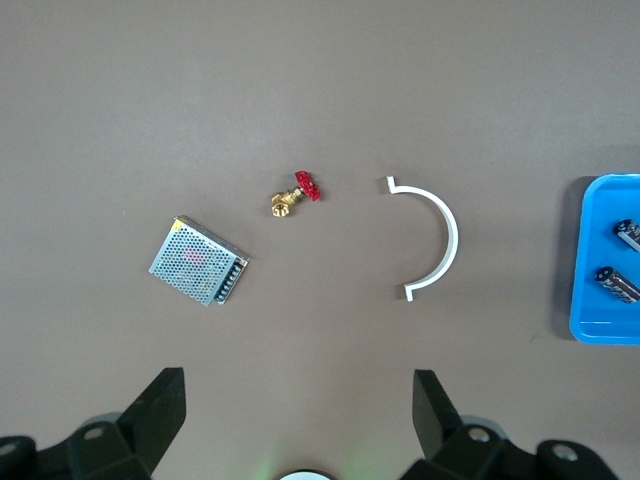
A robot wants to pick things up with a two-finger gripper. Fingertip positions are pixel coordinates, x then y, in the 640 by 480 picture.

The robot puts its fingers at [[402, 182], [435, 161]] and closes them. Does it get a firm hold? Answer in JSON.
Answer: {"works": false, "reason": "finger_hits_object"}

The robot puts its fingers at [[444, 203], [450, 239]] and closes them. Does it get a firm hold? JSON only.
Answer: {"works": false, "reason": "too_narrow"}

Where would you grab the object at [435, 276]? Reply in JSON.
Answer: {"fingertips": [[439, 230], [460, 227]]}

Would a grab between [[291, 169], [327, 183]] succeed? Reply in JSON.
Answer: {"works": false, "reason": "slips"}

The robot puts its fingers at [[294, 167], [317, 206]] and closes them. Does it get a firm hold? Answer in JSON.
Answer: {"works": true}

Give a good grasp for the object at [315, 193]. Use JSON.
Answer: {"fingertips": [[298, 191], [319, 178]]}

